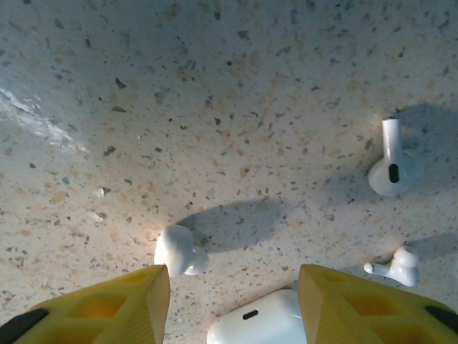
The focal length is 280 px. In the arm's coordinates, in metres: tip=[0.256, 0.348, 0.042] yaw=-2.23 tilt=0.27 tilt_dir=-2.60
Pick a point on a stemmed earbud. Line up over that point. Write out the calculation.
Stemmed earbud: at (393, 168)
Spot straight below the gripper: (216, 223)
Gap right in the image ≈ 0.065 m
Gap up in the image ≈ 0.024 m
Image right, in the arm's axes = (cos(yaw), sin(yaw)) = (cos(-2.23), sin(-2.23)) = (-0.612, -0.790)
Image up, in the arm's axes = (-sin(yaw), cos(yaw)) = (0.790, -0.612)
Move = gap right * image right + gap up * image up = 0.065 * (-0.612, -0.790) + 0.024 * (0.790, -0.612) = (-0.021, -0.066) m
New position = tip + move = (0.256, 0.348) + (-0.021, -0.066) = (0.235, 0.282) m
Distance to move = sqrt((-0.021)^2 + (-0.066)^2) = 0.069 m
Lined up already (within 0.02 m)? 0.069 >= 0.02, so no
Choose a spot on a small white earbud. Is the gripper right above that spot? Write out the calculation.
Small white earbud: at (177, 251)
Spot straight below the gripper: (216, 223)
Gap right in the image ≈ -0.018 m
Gap up in the image ≈ 0.000 m
Image right, in the arm's axes = (cos(yaw), sin(yaw)) = (cos(-2.23), sin(-2.23)) = (-0.612, -0.790)
Image up, in the arm's axes = (-sin(yaw), cos(yaw)) = (0.790, -0.612)
Move = gap right * image right + gap up * image up = -0.018 * (-0.612, -0.790) + 0.000 * (0.790, -0.612) = (0.011, 0.014) m
New position = tip + move = (0.256, 0.348) + (0.011, 0.014) = (0.267, 0.362) m
Distance to move = sqrt(0.011^2 + 0.014^2) = 0.018 m
Lined up (within 0.02 m)? 0.018 < 0.02, so yes
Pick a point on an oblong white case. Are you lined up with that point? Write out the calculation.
Oblong white case: at (254, 326)
Spot straight below the gripper: (216, 223)
Gap right in the image ≈ 0.013 m
Gap up in the image ≈ -0.058 m
Image right, in the arm's axes = (cos(yaw), sin(yaw)) = (cos(-2.23), sin(-2.23)) = (-0.612, -0.790)
Image up, in the arm's axes = (-sin(yaw), cos(yaw)) = (0.790, -0.612)
Move = gap right * image right + gap up * image up = 0.013 * (-0.612, -0.790) + (-0.058) * (0.790, -0.612) = (-0.054, 0.025) m
New position = tip + move = (0.256, 0.348) + (-0.054, 0.025) = (0.202, 0.373) m
Distance to move = sqrt((-0.054)^2 + 0.025^2) = 0.060 m
Lined up (within 0.02 m)? 0.060 >= 0.02, so no
